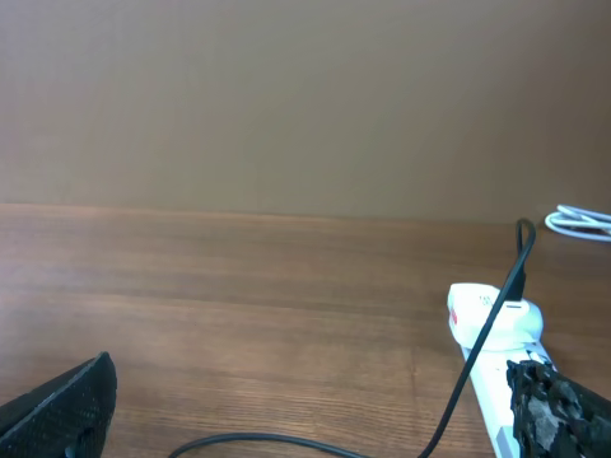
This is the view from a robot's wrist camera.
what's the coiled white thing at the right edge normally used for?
Carrying power or data
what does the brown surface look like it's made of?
It looks like wood, or a wood-grain laminate.
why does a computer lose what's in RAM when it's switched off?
Ordinary RAM is volatile, so it needs power to hold its data.
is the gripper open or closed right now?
It's open, with a wide gap between the two dark fingers.
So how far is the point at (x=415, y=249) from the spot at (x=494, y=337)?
0.227 m
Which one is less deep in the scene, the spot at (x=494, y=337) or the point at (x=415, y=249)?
the spot at (x=494, y=337)
